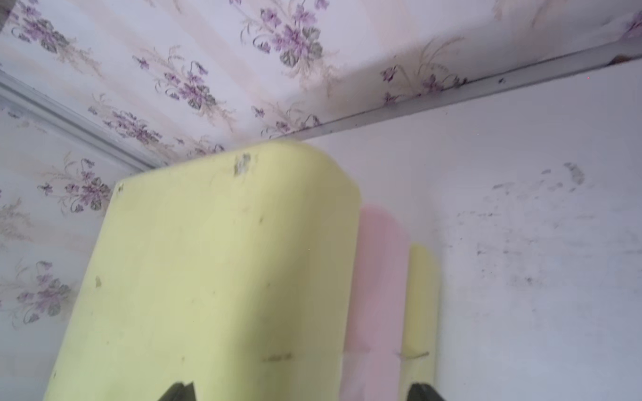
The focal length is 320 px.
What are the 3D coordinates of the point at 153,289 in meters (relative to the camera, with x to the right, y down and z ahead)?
(-0.089, 0.044, 0.157)

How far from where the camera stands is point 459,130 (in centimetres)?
35.7

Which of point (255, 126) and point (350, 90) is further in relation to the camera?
point (255, 126)

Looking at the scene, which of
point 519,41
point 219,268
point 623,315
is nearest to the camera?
point 219,268

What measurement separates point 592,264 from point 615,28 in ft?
0.680

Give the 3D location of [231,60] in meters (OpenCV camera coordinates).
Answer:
(-0.122, -0.175, 0.429)

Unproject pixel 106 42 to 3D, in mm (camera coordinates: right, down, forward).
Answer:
(-307, -210, 438)

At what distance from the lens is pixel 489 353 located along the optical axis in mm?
264

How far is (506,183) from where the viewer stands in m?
0.310

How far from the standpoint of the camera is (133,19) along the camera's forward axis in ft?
1.307

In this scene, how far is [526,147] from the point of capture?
1.030 feet

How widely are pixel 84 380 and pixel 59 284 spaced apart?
58.6cm

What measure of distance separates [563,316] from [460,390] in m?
0.093

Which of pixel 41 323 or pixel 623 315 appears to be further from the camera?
pixel 41 323

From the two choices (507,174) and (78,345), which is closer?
(78,345)

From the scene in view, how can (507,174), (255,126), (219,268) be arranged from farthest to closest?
1. (255,126)
2. (507,174)
3. (219,268)

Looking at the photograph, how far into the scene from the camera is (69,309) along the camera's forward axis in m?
0.601

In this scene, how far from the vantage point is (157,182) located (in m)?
0.197

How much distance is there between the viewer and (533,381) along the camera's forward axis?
0.798 feet

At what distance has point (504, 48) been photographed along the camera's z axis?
1.157 feet

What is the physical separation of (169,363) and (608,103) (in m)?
0.375

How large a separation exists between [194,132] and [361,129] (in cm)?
33.3

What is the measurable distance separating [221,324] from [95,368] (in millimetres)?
104
